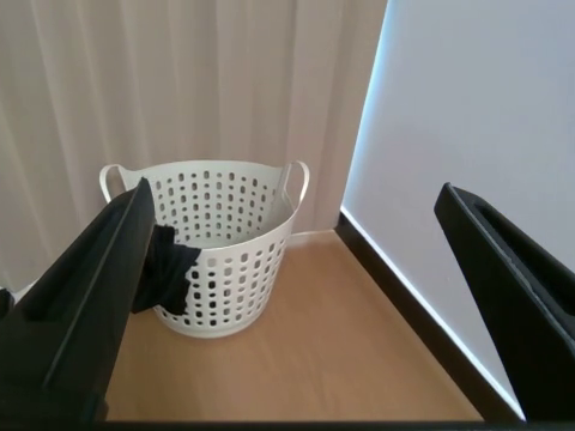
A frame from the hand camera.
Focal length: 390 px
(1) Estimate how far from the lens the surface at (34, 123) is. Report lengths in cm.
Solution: 82 cm.
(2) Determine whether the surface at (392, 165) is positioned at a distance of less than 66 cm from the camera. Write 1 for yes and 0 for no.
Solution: 0
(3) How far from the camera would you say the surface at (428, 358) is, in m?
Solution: 1.02 m.
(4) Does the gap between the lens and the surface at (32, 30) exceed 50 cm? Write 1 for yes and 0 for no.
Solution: 1
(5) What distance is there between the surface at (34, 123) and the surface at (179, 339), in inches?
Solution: 24 in.
